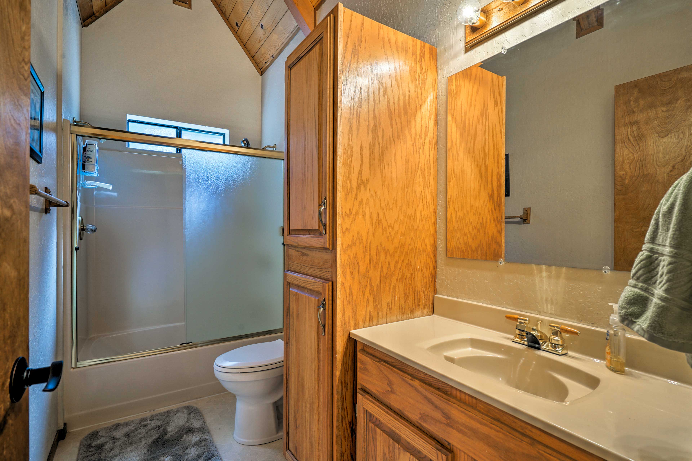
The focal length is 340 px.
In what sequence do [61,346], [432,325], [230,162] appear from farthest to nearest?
[230,162]
[61,346]
[432,325]

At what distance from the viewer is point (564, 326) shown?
1.02 metres

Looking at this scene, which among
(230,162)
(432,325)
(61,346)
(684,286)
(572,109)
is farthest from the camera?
(230,162)

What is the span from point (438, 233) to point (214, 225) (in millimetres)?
1734

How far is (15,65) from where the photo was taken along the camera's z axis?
0.55 metres

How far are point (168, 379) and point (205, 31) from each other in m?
3.00

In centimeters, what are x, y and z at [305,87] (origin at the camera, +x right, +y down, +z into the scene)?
(-17, -60, 142)

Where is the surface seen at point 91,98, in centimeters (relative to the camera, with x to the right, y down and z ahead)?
(-203, -106, 272)

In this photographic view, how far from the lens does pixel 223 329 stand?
252cm

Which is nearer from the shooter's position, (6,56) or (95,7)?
(6,56)

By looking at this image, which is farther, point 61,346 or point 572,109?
point 61,346

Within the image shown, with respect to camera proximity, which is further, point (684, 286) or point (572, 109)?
point (572, 109)

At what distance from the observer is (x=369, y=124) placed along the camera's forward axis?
129 centimetres

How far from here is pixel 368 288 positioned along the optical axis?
1.30 metres

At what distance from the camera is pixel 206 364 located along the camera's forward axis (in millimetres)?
2402

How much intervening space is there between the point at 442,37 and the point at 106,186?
94.5 inches

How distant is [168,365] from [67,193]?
123 centimetres

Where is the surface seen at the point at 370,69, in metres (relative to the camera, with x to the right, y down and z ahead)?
(0.09, -0.61, 1.29)

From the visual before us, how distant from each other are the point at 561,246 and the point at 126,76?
132 inches

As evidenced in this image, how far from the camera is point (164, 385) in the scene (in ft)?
7.40

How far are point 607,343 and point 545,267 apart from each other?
0.28 meters

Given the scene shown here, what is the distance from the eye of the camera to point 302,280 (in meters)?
1.45

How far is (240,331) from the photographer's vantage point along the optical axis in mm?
2592
